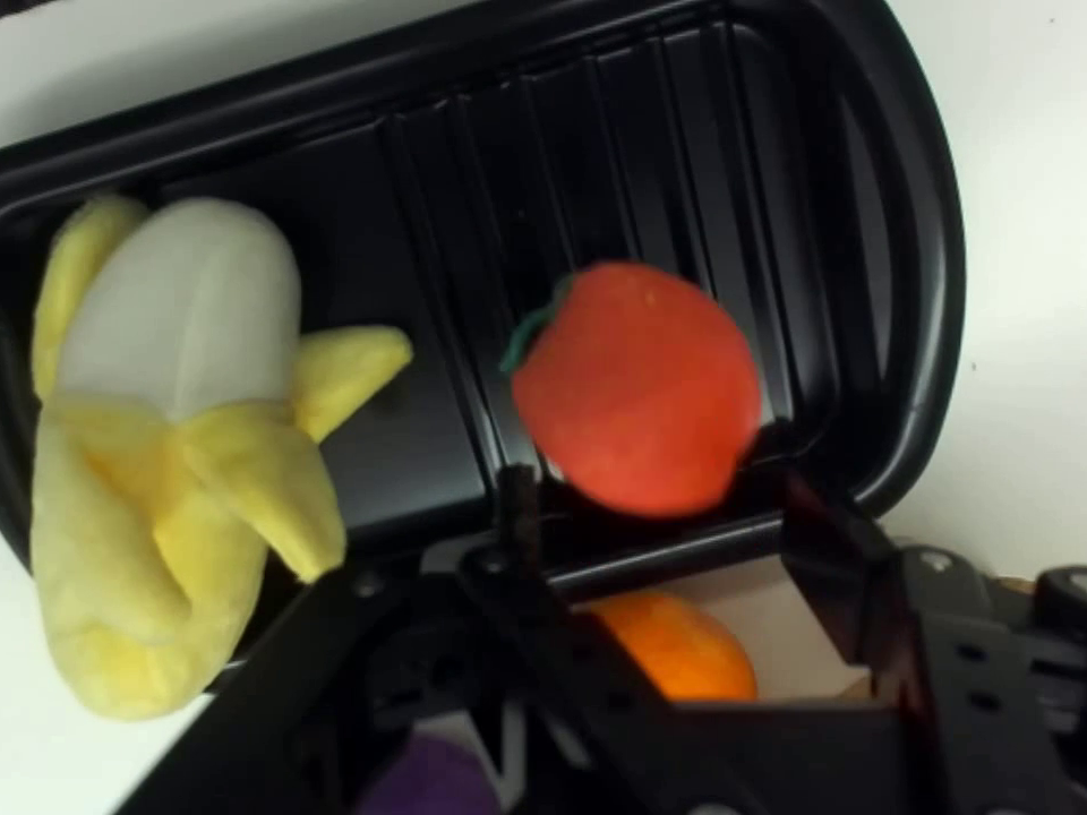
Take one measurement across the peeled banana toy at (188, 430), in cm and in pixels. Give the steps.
True size ≈ 12.4 cm
Endpoints: (94, 711), (261, 214)
Size in pixels = √((261 - 94)² + (711 - 214)²) = 524 px
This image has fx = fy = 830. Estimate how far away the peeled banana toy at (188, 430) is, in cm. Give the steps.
Depth = focal length × true size / size in pixels = 830 × 12.4 / 524 = 19.6 cm
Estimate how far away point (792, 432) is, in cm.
24.1
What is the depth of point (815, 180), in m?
0.218
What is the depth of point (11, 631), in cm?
26.4
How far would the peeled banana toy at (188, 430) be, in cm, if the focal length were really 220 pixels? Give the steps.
Depth = focal length × true size / size in pixels = 220 × 12.4 / 524 = 5.2 cm
